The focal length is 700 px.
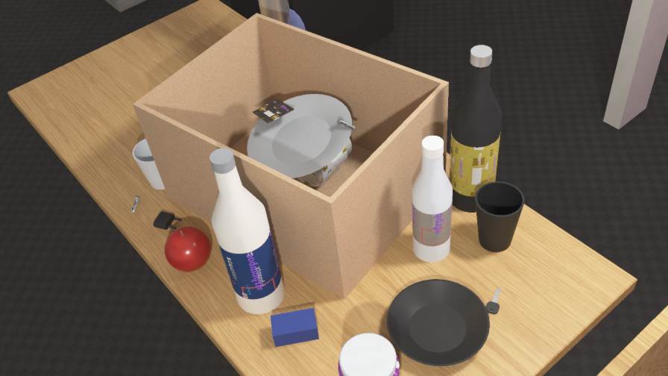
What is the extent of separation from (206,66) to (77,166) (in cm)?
35.6

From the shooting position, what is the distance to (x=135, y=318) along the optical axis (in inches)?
78.91

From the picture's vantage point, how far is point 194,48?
1.598 m

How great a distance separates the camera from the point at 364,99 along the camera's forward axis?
1.216 metres

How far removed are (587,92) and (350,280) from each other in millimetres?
1750

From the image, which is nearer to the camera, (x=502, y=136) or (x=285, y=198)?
(x=285, y=198)

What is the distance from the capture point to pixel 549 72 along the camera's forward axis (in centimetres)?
260.2

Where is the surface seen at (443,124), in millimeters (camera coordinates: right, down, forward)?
(176, -102, 1125)

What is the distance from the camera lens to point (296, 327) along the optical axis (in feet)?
3.344

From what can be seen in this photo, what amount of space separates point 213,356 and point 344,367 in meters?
1.120

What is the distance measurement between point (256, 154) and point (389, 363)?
489mm

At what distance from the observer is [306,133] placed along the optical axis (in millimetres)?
1213

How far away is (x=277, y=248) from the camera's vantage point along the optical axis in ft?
3.661

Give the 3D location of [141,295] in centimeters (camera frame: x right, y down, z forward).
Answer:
(-56.9, 31.6, 206.0)

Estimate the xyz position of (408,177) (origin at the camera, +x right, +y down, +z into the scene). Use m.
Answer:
(0.116, -0.017, 1.094)

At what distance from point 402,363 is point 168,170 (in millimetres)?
512

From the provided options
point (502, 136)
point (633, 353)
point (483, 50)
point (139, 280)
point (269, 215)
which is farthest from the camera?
point (502, 136)

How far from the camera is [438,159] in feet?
3.198

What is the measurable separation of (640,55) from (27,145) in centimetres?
213.9

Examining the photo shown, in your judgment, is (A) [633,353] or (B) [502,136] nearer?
(A) [633,353]

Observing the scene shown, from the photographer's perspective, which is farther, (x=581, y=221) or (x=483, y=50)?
(x=581, y=221)

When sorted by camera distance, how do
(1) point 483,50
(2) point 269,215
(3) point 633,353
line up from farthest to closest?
(2) point 269,215
(1) point 483,50
(3) point 633,353

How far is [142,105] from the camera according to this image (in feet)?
3.632
